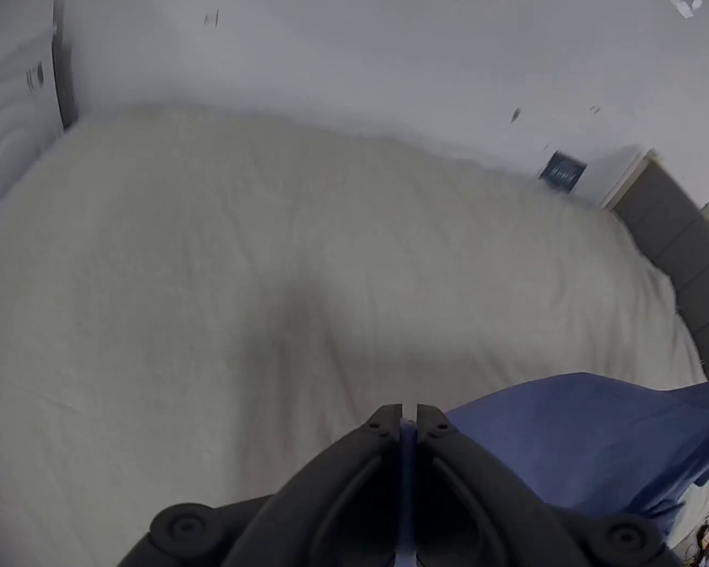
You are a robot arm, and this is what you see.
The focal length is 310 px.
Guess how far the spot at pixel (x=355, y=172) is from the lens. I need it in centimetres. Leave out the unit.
66.7

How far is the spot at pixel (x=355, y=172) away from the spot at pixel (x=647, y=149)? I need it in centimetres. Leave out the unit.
119.9

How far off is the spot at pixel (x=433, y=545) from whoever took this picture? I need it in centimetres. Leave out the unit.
7.2

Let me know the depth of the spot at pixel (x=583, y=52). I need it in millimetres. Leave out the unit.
572

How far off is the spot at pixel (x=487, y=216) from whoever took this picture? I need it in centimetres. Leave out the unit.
67.3

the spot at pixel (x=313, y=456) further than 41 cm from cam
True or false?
false

